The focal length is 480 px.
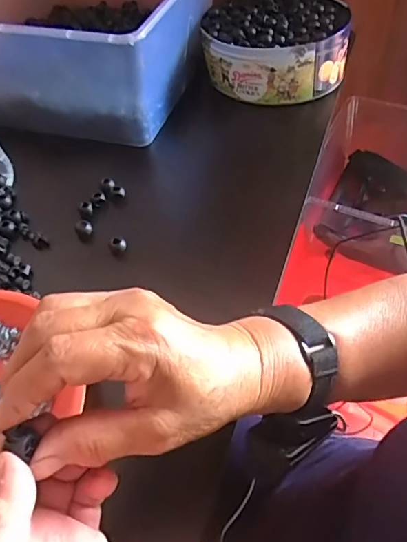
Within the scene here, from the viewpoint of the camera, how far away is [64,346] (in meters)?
0.215

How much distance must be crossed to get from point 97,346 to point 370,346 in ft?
0.598

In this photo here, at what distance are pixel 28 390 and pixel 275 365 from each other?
13.5 centimetres

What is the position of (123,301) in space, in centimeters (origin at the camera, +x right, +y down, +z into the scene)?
(-3.8, 1.4, 23.7)

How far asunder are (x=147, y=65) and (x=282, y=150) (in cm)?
17.7

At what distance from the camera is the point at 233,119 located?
586mm

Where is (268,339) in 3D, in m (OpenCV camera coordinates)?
(0.040, 0.041, 0.292)

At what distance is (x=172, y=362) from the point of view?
22.6cm

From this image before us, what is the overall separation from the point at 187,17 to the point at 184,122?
0.129 metres

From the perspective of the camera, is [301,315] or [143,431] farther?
[301,315]

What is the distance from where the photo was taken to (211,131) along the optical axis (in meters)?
0.605

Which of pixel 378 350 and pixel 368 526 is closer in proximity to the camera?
pixel 368 526

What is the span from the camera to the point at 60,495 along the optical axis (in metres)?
0.259

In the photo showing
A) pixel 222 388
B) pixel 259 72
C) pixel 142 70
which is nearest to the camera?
pixel 222 388

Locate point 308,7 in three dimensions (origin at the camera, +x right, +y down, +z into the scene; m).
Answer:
(0.139, -0.350, 0.598)

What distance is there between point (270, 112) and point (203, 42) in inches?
4.96

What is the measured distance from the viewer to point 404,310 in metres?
0.330

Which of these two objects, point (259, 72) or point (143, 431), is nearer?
point (143, 431)

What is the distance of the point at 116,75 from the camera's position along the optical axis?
0.476 m

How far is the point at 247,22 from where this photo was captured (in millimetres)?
576

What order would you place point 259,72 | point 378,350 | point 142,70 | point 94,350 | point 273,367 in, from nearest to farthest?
point 94,350
point 273,367
point 378,350
point 142,70
point 259,72

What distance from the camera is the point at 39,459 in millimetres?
227

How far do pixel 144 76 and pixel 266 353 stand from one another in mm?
336
